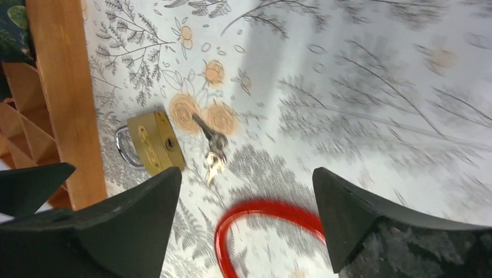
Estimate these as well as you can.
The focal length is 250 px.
Along the line the hand is pointing, how far ahead of the fingertips does the brass padlock at x=149, y=128 lie?
1. 3.3 inches 2. 2.2 inches 3. 1.4 inches
-> 1
Along the line the hand is pointing, how far ahead of the fingertips does the cloth at x=339, y=85 lie?
1. 0.8 inches 2. 1.8 inches
-> 2
Determine whether the gripper is lined up with the brass padlock at x=149, y=128 to a tolerance of 2 inches.
1. No 2. Yes
-> 1
